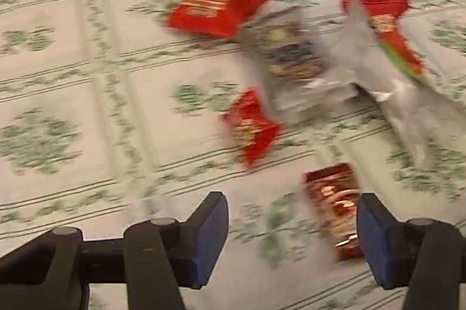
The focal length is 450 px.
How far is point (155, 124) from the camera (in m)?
0.231
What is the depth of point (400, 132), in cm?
24.4
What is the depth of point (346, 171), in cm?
22.2
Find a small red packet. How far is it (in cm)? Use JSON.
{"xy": [254, 132], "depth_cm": 21.6}
